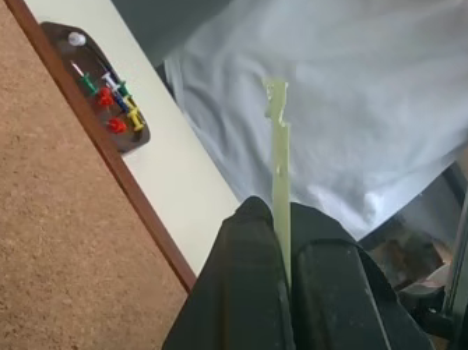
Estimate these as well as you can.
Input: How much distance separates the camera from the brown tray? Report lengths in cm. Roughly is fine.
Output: 35cm
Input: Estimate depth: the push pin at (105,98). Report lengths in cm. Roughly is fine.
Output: 34cm
